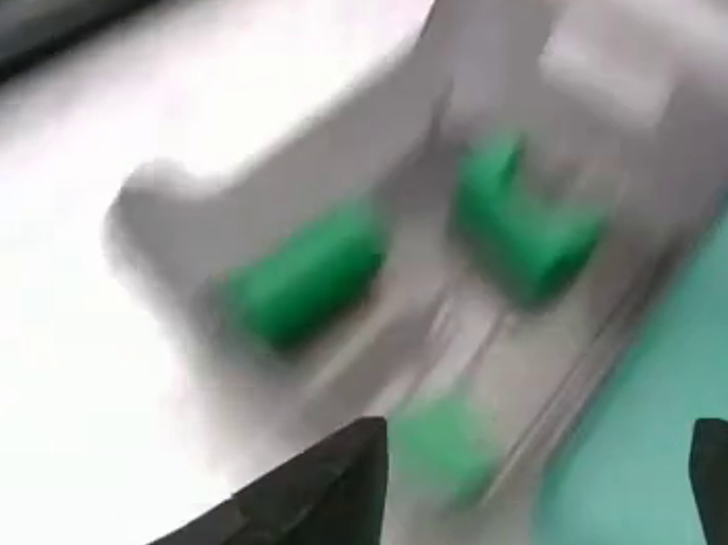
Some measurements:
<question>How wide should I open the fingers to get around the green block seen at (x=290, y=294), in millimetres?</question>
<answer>33</answer>
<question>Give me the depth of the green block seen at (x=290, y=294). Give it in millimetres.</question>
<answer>229</answer>
